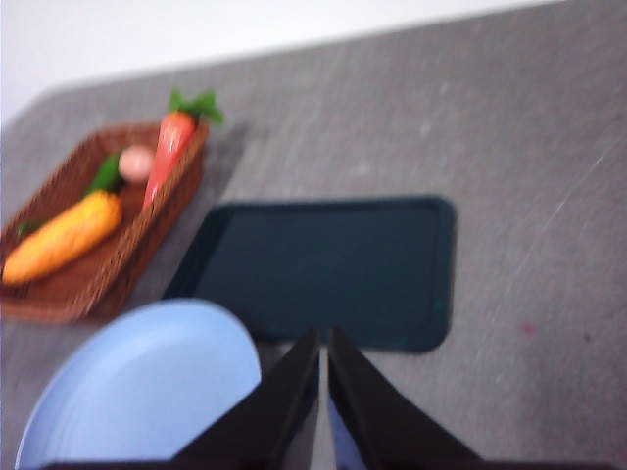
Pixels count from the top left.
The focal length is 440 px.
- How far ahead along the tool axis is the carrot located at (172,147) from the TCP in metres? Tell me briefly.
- Still 0.398 m.
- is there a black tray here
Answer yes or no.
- Yes.
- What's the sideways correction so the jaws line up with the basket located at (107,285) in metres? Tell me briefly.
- Roughly 0.189 m left.
